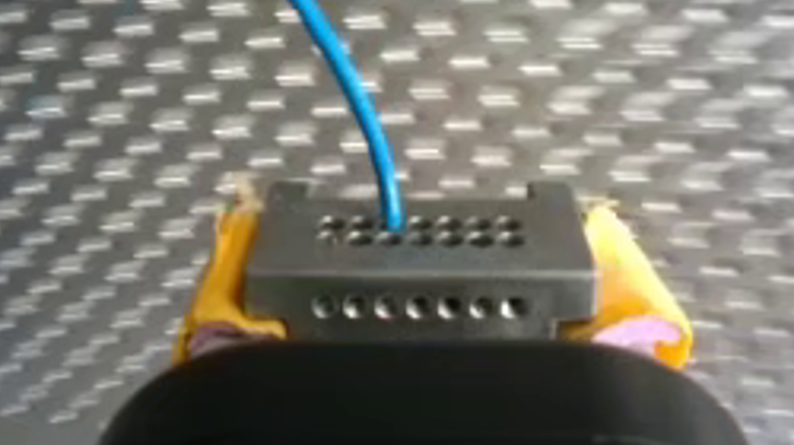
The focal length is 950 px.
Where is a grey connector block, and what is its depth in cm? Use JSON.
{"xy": [487, 271], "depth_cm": 11.6}
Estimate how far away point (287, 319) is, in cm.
12.0
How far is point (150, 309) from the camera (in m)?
0.33
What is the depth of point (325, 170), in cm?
29.5
